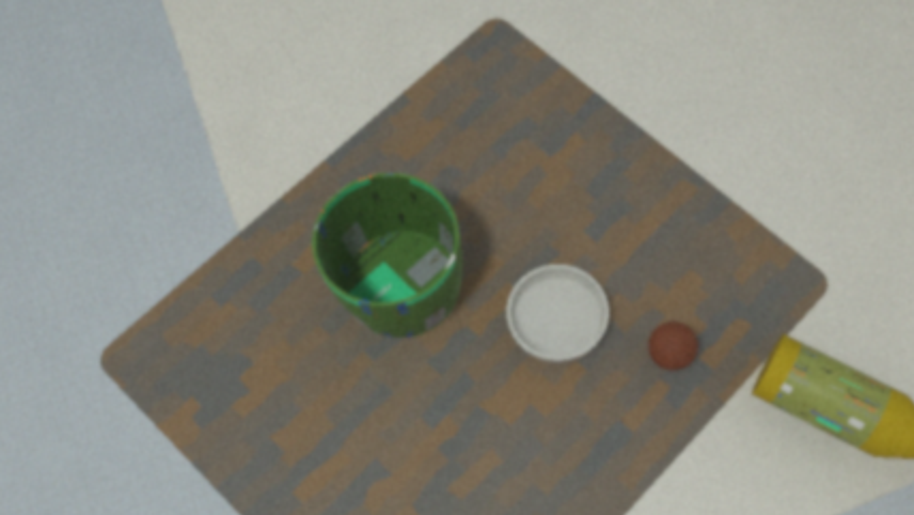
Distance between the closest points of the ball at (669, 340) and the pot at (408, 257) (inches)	6 in
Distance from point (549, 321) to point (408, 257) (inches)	5 in
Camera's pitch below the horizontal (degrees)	65 deg
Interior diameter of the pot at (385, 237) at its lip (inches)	4 in
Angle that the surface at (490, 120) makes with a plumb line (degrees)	90 deg
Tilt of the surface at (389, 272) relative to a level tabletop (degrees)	0 deg
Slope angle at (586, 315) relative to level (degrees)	1 deg
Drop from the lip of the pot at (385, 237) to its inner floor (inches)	3 in
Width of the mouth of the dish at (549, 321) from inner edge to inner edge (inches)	3 in
